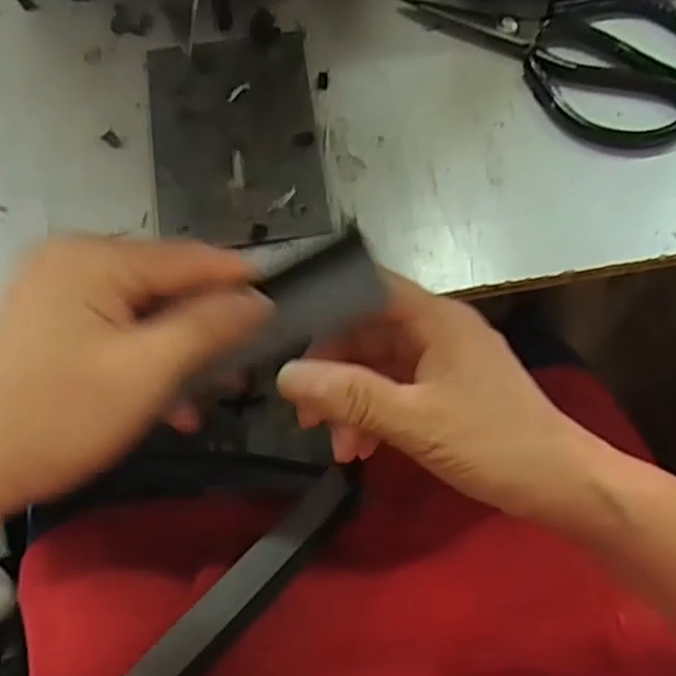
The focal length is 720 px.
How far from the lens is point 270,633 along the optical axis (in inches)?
17.51

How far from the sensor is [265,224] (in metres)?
0.388

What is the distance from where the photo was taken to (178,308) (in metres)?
0.259

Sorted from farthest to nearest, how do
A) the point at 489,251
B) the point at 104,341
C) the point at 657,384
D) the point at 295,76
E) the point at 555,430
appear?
1. the point at 657,384
2. the point at 295,76
3. the point at 489,251
4. the point at 555,430
5. the point at 104,341

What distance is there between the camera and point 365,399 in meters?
0.266

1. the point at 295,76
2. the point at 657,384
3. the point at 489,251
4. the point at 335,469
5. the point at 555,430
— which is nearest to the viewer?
the point at 555,430

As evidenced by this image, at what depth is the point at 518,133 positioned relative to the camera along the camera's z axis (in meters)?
0.408

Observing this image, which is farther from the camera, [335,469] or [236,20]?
[335,469]

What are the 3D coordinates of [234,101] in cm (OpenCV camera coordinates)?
(-6.0, -13.6, 42.2)

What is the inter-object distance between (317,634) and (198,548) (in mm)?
117

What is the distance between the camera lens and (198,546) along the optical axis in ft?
1.669

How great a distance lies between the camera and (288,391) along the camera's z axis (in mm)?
265

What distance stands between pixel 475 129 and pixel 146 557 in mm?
356

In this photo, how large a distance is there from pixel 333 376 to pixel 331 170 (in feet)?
0.565

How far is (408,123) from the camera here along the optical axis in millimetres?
413

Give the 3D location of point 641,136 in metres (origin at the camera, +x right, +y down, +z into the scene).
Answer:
(0.170, -0.113, 0.400)

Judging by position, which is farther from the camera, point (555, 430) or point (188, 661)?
point (188, 661)

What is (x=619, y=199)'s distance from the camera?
0.390 m

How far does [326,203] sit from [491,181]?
92 millimetres

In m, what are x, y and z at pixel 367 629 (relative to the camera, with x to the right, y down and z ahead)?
(0.018, 0.180, 0.434)

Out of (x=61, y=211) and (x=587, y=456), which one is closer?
(x=587, y=456)

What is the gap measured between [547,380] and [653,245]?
0.169m

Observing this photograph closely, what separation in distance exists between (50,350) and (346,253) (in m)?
0.109
